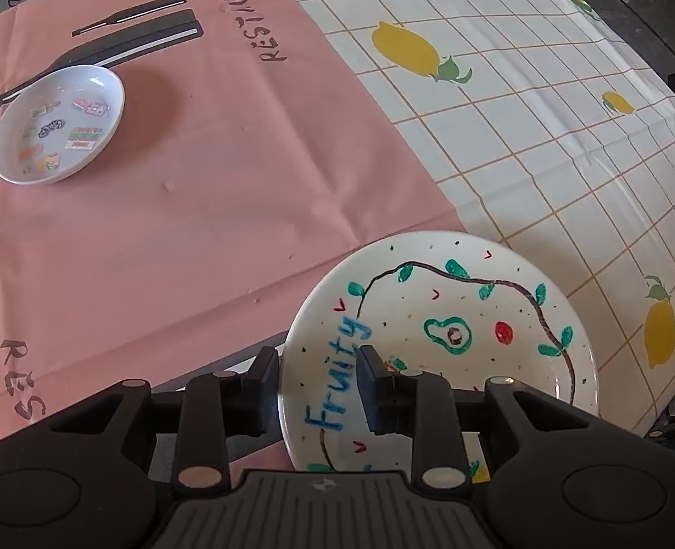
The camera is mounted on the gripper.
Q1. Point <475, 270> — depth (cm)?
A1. 19.1 centimetres

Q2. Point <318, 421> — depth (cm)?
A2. 15.7 centimetres

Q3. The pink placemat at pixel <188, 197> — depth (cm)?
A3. 20.7 centimetres

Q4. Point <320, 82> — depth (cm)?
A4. 25.1 centimetres

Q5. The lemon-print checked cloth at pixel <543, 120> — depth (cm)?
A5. 27.4 centimetres

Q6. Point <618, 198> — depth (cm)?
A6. 25.9 centimetres

